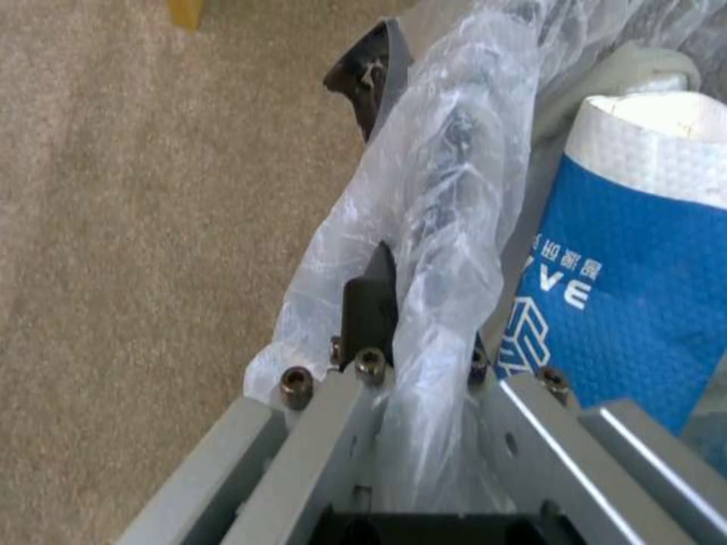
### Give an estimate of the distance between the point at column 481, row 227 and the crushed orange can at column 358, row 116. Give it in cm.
crushed orange can not found

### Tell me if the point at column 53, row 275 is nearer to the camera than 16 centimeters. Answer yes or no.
no

